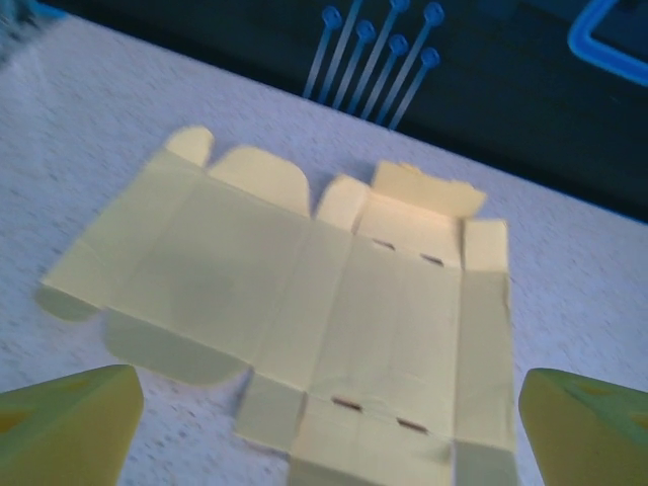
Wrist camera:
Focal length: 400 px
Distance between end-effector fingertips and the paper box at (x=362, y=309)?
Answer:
I'd put it at 22.1 centimetres.
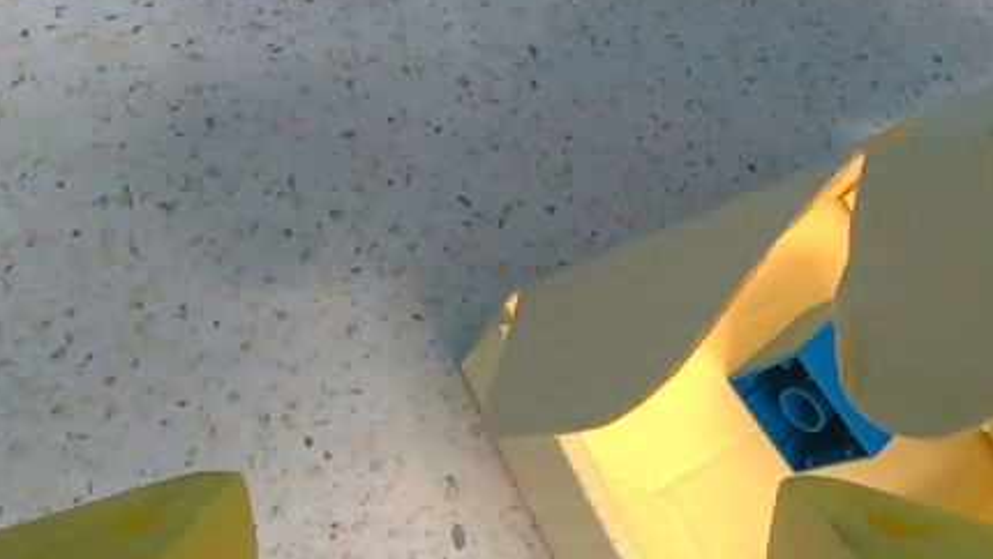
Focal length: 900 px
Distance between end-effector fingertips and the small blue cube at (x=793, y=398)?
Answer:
I'd put it at 16.5 centimetres.
